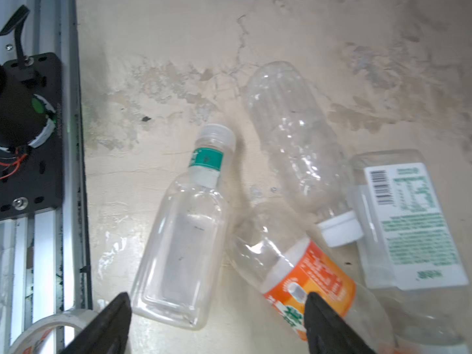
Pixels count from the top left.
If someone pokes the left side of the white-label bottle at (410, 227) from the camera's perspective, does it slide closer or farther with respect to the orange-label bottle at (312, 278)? farther
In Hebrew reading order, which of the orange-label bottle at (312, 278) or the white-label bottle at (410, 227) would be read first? the white-label bottle
